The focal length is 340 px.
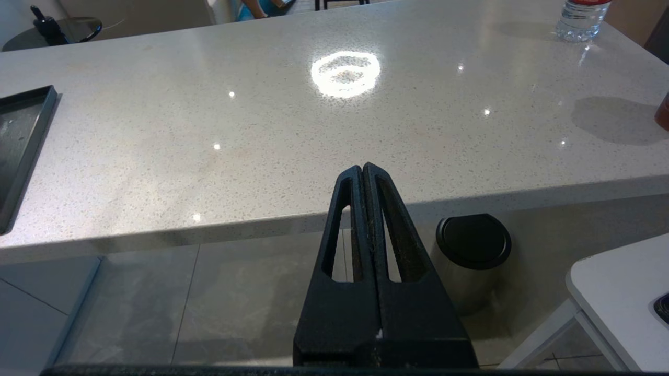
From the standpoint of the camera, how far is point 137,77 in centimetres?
64.4

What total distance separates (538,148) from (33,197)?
674 millimetres

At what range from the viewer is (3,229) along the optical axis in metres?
0.41

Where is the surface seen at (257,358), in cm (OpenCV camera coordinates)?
(-24.2, 52.2, 104.6)

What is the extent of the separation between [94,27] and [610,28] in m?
1.89

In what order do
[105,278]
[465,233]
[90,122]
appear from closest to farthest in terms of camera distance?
[90,122] → [465,233] → [105,278]

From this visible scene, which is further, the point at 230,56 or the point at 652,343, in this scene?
the point at 230,56

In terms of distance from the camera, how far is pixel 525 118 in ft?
1.50

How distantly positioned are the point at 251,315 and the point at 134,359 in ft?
1.29

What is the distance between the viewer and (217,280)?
4.054ft

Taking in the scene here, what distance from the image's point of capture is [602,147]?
1.339 feet

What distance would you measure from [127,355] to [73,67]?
0.90 meters

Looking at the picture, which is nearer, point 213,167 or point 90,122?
point 213,167

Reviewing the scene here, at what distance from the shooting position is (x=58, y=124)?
564 millimetres

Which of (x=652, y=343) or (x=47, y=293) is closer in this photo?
(x=652, y=343)

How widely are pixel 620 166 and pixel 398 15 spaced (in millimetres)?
515

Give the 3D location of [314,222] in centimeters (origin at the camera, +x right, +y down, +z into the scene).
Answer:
(-2.4, 3.5, 39.5)

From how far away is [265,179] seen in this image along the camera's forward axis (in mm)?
429

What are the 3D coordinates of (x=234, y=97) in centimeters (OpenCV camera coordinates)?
(-17.0, -16.1, 56.3)

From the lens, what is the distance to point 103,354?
1.10 metres

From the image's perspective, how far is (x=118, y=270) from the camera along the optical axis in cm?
130.0

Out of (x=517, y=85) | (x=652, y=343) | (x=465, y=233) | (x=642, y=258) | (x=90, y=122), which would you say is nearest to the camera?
(x=652, y=343)

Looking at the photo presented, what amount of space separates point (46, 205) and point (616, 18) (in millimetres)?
2811
